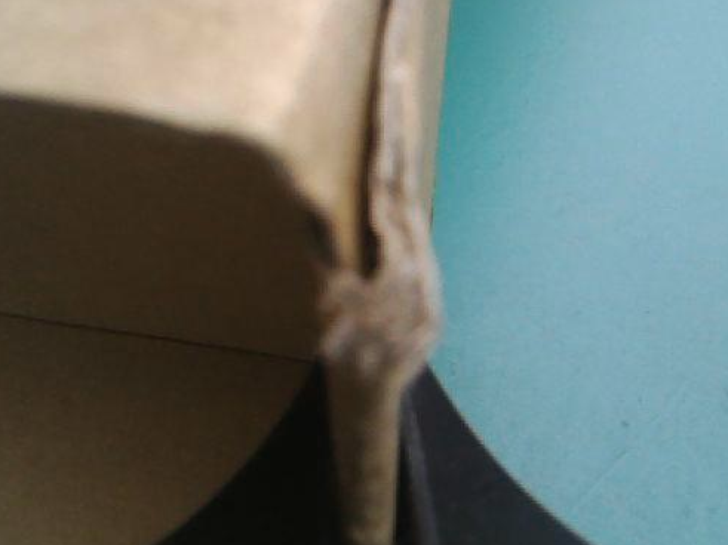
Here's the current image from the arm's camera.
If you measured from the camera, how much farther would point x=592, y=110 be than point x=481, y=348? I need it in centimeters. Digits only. 4.3
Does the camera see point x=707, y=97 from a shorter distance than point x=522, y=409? no
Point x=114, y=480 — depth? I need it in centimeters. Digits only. 21.2
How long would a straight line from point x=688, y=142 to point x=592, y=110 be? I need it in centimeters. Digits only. 3.7
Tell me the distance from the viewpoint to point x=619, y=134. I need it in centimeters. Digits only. 27.9
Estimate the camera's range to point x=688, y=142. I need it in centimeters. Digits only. 27.5
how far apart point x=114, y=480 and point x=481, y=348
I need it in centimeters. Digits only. 11.7
